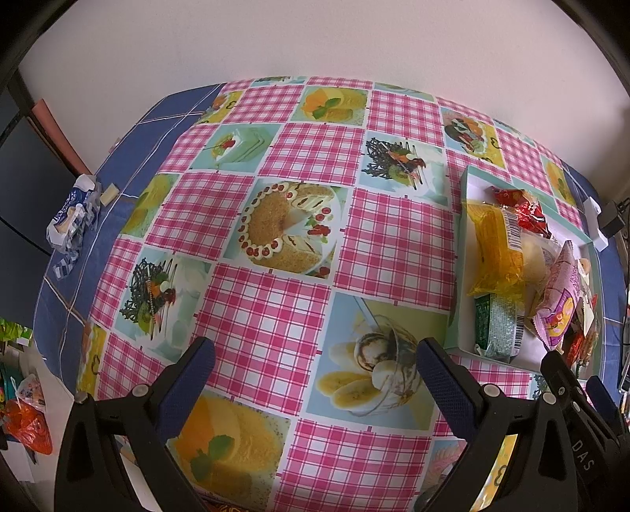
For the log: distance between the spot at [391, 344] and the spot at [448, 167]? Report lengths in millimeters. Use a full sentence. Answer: In the real scene, the spot at [391, 344] and the spot at [448, 167] are separated by 245 mm, point to point.
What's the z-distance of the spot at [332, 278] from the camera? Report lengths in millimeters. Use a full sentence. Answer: In camera coordinates, the spot at [332, 278] has a depth of 222 mm.
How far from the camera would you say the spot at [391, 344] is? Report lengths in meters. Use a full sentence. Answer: The distance from the camera to the spot at [391, 344] is 0.196 m.
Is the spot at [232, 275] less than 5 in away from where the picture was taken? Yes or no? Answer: No
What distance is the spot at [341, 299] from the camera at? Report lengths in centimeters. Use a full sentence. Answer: Measured from the camera, the spot at [341, 299] is 21.4 cm away.
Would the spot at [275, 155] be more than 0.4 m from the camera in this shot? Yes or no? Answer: No
